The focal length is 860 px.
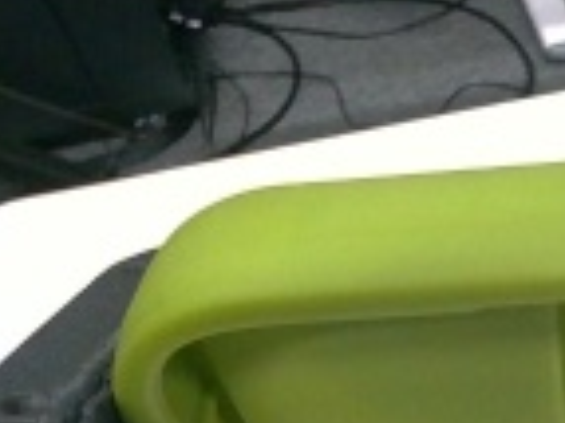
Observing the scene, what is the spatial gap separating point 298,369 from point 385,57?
1.41m

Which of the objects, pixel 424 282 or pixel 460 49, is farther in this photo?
pixel 460 49

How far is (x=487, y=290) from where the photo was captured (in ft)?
0.19

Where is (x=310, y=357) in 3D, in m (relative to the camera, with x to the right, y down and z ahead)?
(0.003, 0.013, 0.074)

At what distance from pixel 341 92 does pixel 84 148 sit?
39.7cm

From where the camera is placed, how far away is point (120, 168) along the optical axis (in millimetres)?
1372

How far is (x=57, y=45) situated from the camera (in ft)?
4.19

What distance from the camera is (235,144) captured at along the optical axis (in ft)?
4.55

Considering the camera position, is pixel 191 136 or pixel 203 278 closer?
pixel 203 278

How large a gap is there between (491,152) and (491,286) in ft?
1.09

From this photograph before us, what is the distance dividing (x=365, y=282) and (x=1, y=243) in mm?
364

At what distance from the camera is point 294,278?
0.06 metres

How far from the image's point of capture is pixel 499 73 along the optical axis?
1.37m

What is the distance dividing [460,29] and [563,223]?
145.9 centimetres

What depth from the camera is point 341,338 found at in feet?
0.24

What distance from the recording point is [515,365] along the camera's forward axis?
0.07m

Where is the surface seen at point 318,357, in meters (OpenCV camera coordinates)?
(0.003, 0.012, 0.074)

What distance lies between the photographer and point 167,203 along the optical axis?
398mm

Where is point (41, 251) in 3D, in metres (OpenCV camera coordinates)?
(-0.098, 0.017, 0.396)
